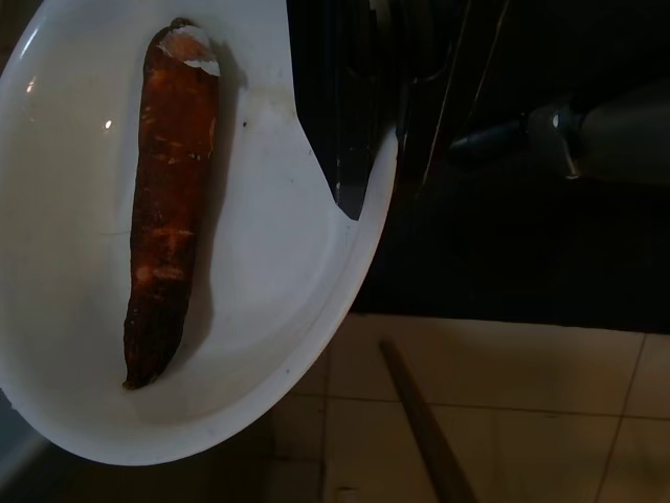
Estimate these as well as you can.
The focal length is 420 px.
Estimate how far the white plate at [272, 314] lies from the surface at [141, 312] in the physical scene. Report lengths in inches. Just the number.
1.8

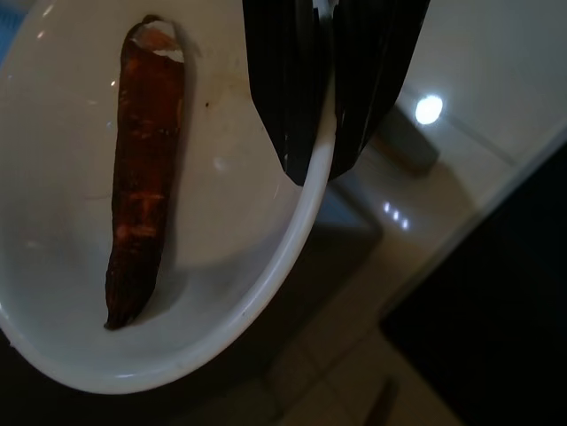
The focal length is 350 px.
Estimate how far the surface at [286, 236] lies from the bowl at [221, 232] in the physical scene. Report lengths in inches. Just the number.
2.3

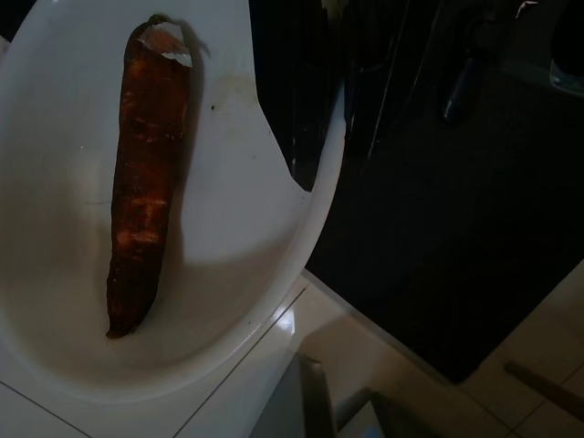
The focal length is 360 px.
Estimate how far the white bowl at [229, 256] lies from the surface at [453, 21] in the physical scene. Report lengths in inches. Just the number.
24.9

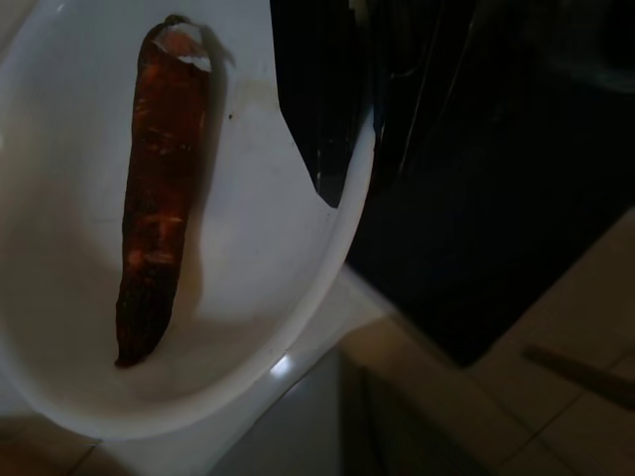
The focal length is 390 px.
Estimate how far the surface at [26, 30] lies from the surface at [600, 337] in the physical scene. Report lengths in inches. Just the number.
37.0

